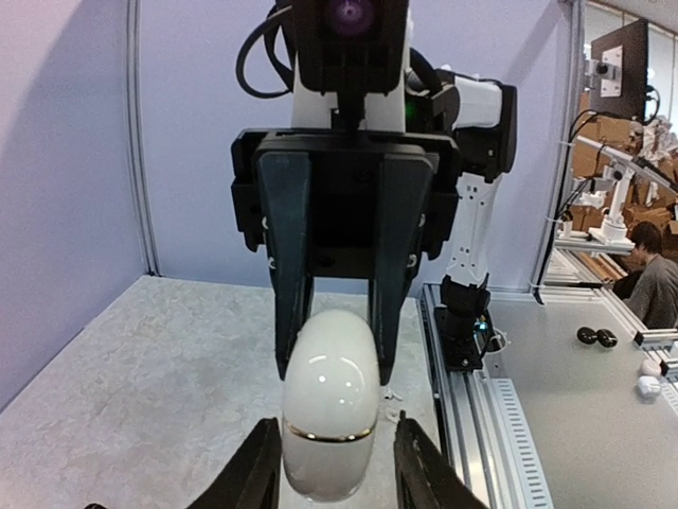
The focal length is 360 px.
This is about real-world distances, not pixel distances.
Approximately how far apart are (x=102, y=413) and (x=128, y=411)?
0.048 metres

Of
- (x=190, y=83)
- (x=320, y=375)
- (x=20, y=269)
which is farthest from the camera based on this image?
(x=190, y=83)

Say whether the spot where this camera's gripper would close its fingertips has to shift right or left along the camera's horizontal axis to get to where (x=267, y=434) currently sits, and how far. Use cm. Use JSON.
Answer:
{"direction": "left", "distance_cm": 1.9}

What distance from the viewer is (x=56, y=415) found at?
414 millimetres

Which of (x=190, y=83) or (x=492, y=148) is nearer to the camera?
(x=492, y=148)

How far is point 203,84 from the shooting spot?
73.5 centimetres

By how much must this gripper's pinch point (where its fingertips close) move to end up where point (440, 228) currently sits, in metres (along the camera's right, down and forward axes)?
(0.051, -0.062, 0.079)

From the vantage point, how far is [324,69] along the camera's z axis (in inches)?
4.80

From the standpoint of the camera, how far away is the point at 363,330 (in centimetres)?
9.3

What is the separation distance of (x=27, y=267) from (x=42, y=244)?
59 millimetres

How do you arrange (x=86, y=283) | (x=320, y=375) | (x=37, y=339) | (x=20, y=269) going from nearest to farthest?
(x=320, y=375) < (x=20, y=269) < (x=37, y=339) < (x=86, y=283)

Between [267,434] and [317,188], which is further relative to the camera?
[317,188]

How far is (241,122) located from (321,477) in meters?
0.798

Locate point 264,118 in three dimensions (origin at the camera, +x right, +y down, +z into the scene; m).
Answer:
(-0.159, -0.287, 0.752)

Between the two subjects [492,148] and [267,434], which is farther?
[492,148]

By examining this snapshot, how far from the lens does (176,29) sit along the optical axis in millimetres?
687

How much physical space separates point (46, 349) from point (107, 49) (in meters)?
0.667

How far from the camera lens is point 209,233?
879mm

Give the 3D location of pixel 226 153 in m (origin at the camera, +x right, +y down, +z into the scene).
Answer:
(-0.255, -0.221, 0.793)

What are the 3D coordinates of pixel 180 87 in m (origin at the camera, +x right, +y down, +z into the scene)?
(-0.367, -0.380, 0.742)

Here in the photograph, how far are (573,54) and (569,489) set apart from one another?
81.8 cm

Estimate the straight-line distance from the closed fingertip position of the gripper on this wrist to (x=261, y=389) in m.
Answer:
0.489

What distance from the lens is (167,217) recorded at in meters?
0.876

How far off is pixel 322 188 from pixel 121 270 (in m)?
0.845

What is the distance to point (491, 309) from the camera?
0.761 m

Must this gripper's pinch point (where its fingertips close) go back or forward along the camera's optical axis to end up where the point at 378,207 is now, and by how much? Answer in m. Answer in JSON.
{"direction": "forward", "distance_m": 0.032}

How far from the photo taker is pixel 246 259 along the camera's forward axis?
35.16 inches
